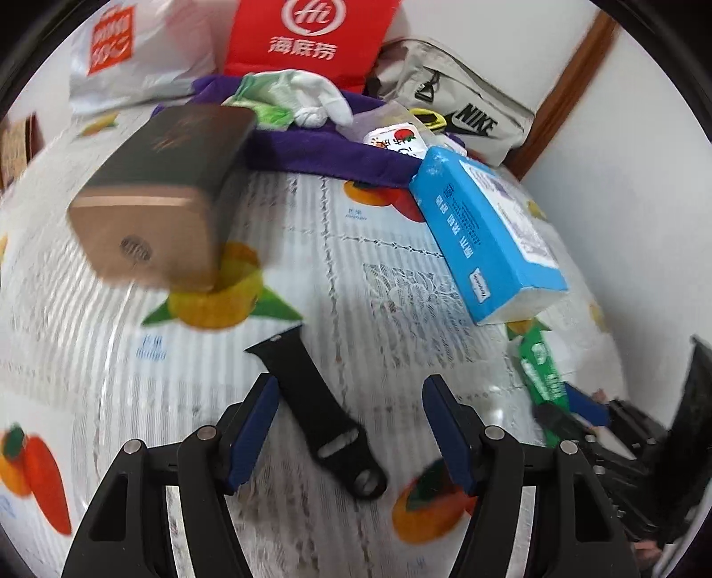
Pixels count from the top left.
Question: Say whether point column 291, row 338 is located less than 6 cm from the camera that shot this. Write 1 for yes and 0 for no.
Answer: 0

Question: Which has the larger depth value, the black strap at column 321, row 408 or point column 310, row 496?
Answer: the black strap at column 321, row 408

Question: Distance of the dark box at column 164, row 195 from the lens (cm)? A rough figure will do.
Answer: 8 cm

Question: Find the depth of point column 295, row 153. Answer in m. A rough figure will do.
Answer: 0.19 m

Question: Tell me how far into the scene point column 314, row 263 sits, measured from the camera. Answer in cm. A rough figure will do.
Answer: 17 cm

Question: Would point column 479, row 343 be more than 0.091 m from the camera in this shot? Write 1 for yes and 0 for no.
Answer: 1

